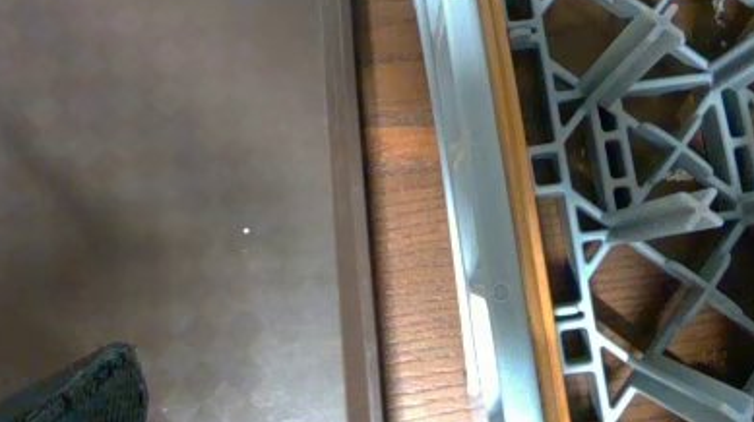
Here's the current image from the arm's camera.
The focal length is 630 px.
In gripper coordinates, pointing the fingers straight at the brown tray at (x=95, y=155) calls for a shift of 0.144 m to the left and 0.033 m down.
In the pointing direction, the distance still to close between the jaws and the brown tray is 0.164 m.
